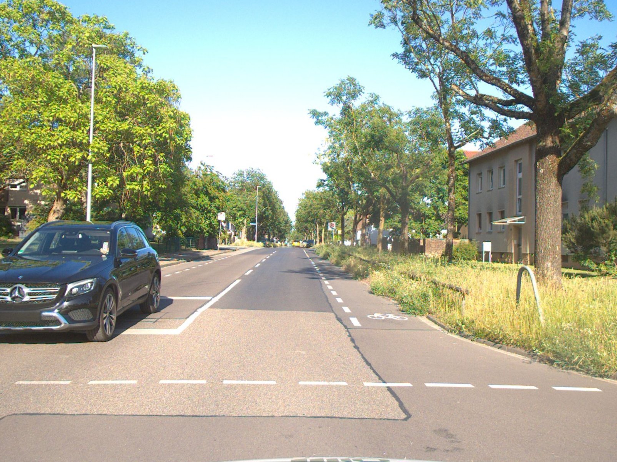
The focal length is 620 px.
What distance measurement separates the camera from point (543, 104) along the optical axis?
12367mm

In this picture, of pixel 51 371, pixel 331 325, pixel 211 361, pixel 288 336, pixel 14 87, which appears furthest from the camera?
pixel 14 87

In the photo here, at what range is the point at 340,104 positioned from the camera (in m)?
31.4

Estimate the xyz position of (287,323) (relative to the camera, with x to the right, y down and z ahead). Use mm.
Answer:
(-346, 1459, 10313)

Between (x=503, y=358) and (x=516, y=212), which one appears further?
(x=516, y=212)

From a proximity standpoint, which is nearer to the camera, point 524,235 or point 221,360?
point 221,360

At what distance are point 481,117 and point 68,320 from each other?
18585mm

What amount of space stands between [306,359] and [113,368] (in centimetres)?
220

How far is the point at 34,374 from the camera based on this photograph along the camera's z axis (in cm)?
642

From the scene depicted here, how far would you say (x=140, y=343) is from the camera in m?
8.20

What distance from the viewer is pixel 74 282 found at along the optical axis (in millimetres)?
8306

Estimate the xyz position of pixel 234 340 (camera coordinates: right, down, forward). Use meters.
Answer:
(-1.02, 1.43, 8.55)

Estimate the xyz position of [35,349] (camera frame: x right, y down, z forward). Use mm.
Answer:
(-3427, 1419, 7824)

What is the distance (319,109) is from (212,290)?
16533 millimetres

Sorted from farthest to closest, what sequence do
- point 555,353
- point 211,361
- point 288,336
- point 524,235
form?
point 524,235 > point 288,336 > point 555,353 > point 211,361

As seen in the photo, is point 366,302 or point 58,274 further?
point 366,302

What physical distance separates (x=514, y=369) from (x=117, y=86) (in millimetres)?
22719

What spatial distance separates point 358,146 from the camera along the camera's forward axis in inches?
1257

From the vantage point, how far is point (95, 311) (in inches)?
331

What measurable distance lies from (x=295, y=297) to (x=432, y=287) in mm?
3564

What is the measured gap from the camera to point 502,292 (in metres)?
9.93

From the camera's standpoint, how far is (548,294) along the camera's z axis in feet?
30.2

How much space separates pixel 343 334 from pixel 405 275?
7.49 metres
